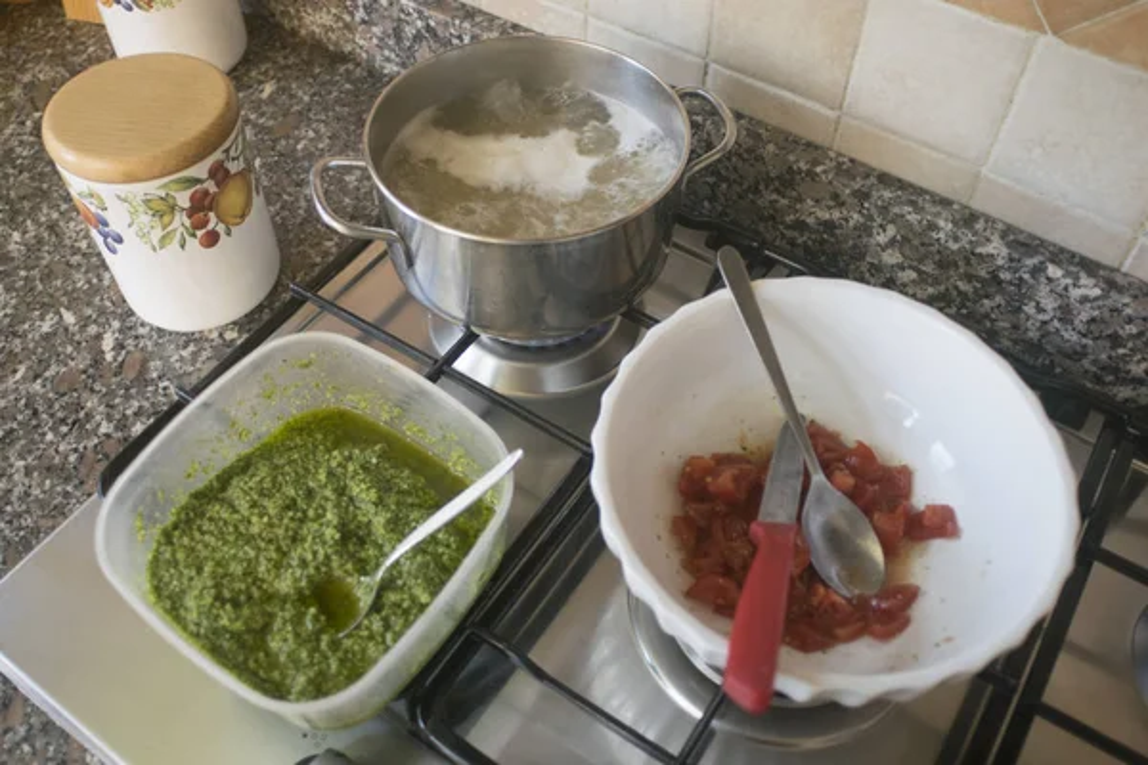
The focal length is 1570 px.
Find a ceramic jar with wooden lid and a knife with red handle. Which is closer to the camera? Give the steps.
Ceramic jar with wooden lid: pixel (167, 186), depth: about 95.9 cm
Knife with red handle: pixel (764, 586), depth: about 82.8 cm
Depths: 82.8 < 95.9
Answer: knife with red handle
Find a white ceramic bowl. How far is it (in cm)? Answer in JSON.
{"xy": [883, 408], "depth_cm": 96.9}
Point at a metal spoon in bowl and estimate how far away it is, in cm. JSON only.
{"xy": [825, 503], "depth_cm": 91.2}
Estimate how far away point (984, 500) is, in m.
0.913
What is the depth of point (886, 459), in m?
0.966
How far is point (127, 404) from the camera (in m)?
1.036
